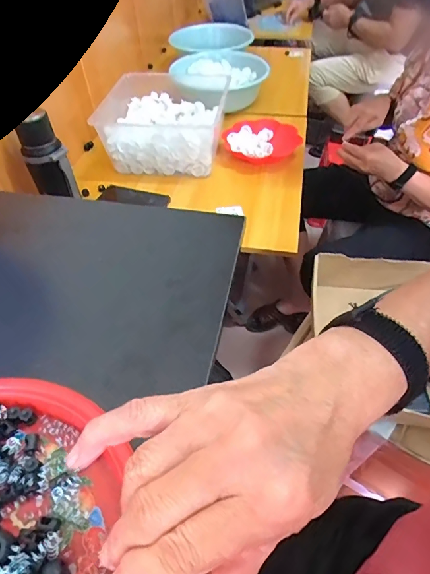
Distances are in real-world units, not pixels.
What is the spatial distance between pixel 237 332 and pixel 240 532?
1.072 meters

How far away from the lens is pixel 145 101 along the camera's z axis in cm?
105.4

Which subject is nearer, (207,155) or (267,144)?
(207,155)

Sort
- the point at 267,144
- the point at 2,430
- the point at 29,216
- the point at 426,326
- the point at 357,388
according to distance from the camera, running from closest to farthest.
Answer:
1. the point at 357,388
2. the point at 426,326
3. the point at 2,430
4. the point at 29,216
5. the point at 267,144

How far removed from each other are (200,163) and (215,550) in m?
0.883

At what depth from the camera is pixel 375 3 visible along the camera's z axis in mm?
1542

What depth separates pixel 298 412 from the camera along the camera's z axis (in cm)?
16.5

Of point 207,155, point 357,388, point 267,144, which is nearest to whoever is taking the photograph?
point 357,388

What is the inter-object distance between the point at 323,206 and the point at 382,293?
0.510 meters

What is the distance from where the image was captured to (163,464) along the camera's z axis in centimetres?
15.7

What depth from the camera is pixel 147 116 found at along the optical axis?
1.053m

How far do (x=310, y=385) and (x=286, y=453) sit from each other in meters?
0.047

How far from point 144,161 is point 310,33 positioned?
132.6 cm

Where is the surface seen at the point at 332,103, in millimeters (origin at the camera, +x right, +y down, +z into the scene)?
(548, -853, 1773)

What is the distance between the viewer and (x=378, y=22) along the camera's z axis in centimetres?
157.8

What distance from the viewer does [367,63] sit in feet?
5.301

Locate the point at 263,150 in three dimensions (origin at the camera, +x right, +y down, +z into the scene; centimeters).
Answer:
(12.8, -36.0, 100.1)

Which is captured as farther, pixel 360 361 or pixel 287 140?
pixel 287 140

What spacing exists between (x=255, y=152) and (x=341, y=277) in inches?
18.05

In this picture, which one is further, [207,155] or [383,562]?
[207,155]

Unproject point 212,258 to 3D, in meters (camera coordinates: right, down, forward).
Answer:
(-0.003, -0.031, 0.423)

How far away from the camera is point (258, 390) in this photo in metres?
0.172

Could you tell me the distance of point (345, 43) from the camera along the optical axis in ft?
5.570
